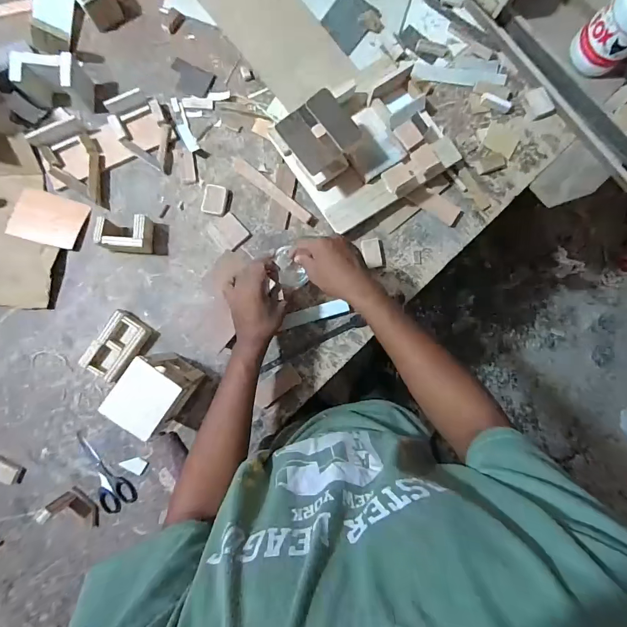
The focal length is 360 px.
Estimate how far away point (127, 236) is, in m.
0.605
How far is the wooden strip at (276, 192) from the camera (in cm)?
66.9
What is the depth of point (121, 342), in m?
0.621
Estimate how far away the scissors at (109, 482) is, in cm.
63.7
